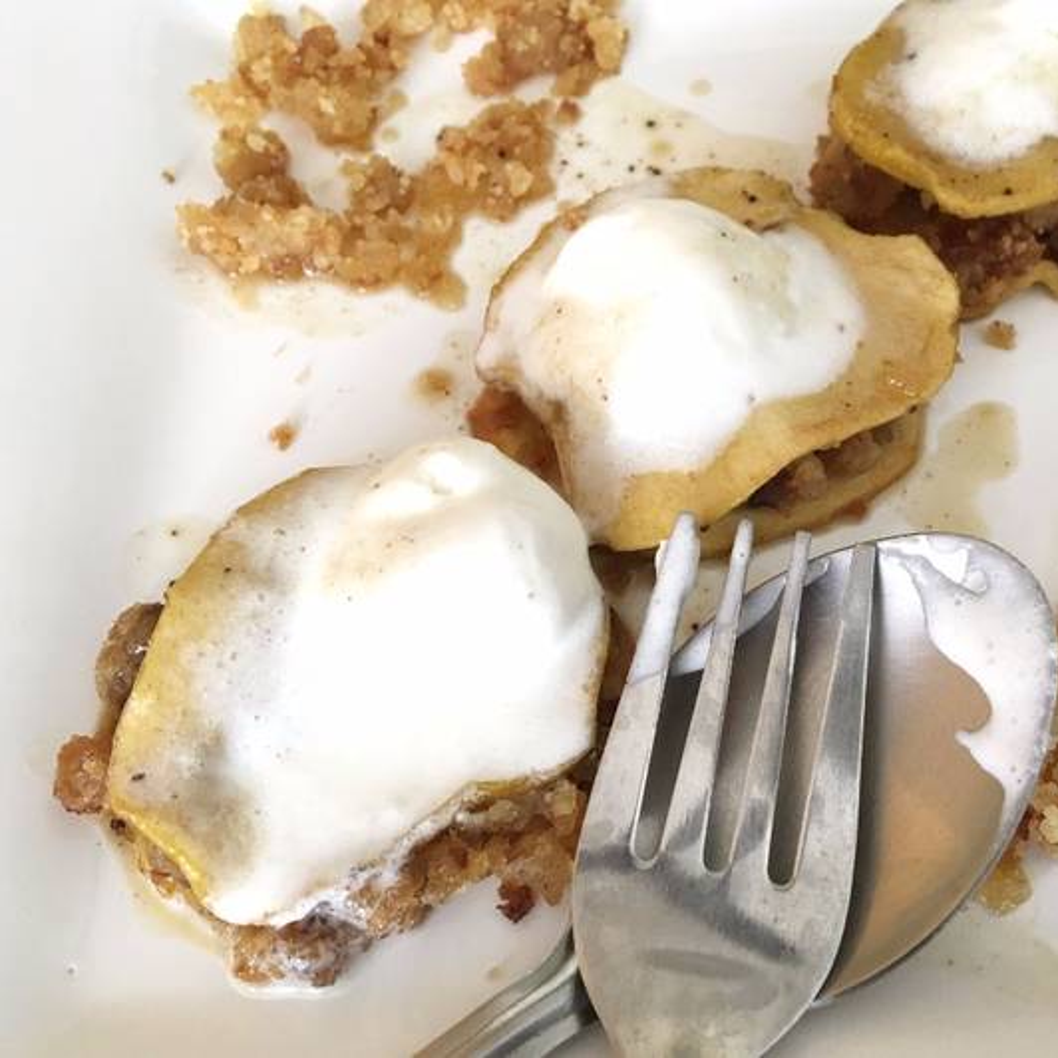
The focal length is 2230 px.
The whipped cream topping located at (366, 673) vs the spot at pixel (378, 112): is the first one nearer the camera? Yes.
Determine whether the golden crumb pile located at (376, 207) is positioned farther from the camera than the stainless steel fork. Yes.
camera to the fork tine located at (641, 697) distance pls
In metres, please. 0.243 meters.
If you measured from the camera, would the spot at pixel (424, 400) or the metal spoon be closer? The metal spoon.
